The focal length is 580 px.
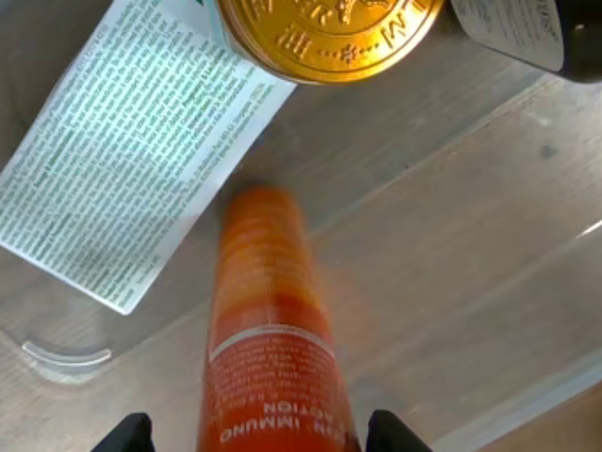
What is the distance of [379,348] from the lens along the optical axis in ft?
0.75

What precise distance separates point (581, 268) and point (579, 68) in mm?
125

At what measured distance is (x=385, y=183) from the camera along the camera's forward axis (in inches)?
7.86

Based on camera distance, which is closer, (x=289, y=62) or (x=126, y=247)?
(x=289, y=62)

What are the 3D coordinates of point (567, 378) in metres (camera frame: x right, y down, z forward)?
(0.112, 0.064, 0.247)

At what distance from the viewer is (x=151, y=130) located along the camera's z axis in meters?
0.15

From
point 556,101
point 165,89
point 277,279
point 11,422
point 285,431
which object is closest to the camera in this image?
point 285,431

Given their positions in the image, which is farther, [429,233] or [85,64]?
[429,233]

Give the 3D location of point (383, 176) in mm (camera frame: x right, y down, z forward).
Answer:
(28, -17, 198)

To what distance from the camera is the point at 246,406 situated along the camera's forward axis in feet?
0.28

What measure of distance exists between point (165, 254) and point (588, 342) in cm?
18.0

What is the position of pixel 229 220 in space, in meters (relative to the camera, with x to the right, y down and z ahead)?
(-0.022, -0.002, 0.173)

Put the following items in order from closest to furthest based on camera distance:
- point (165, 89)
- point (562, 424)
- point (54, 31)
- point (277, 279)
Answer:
1. point (277, 279)
2. point (165, 89)
3. point (54, 31)
4. point (562, 424)

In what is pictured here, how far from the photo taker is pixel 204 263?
20.2 cm

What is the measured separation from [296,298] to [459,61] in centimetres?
10.9

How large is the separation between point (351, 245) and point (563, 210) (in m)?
0.08

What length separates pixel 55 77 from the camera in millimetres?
170

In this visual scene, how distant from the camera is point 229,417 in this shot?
0.09 m

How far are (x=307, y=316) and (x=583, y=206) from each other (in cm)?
14.6

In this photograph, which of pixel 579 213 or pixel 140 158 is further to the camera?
pixel 579 213

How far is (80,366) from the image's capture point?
0.21 m

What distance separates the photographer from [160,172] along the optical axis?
152 millimetres

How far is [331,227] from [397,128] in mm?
40
